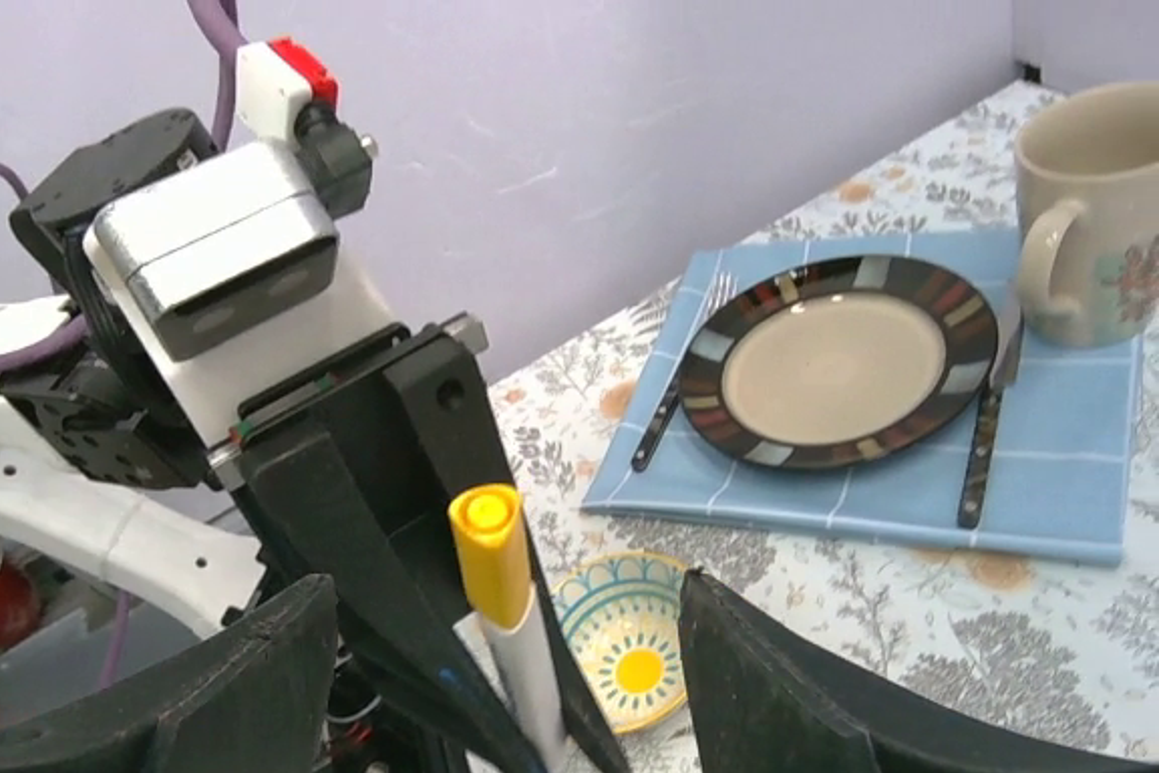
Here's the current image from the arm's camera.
Query: What width must the gripper clear to close on the yellow cap @ (485, 518)?
Result: 1.2 cm.
